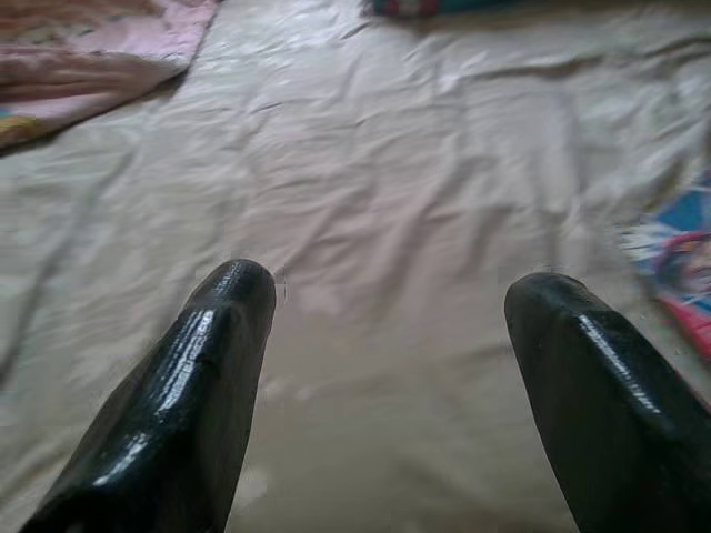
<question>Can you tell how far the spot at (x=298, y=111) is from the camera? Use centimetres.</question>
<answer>61 cm</answer>
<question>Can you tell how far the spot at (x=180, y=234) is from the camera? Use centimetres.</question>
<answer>44 cm</answer>
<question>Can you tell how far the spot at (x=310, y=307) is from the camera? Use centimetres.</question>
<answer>36 cm</answer>
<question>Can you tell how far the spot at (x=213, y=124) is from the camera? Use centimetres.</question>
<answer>61 cm</answer>
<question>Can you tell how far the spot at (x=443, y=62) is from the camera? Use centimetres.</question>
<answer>69 cm</answer>
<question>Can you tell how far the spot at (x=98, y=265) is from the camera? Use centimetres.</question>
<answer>42 cm</answer>
